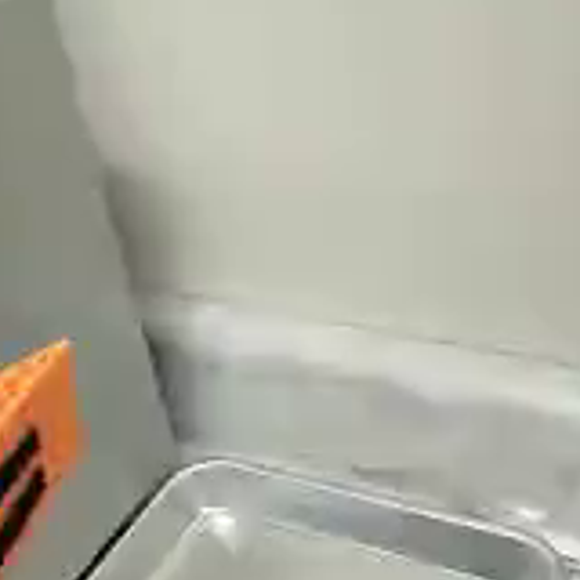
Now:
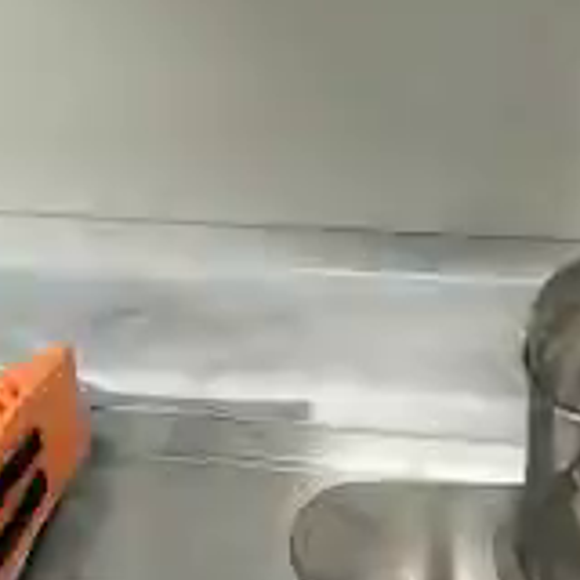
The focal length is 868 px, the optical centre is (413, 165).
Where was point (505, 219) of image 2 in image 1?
out of view
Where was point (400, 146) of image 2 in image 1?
out of view
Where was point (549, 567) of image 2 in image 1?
out of view
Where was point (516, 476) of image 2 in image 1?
out of view
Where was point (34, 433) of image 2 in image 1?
on the gripper
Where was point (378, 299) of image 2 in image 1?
out of view
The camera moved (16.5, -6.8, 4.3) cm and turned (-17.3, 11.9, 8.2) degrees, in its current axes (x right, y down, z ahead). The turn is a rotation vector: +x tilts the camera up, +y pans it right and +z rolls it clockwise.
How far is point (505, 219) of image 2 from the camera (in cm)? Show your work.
Same point in image 1: out of view, so can't triangulate
Depth: about 40.0 cm
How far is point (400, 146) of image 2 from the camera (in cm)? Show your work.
Same point in image 1: out of view, so can't triangulate
Depth: about 37.6 cm
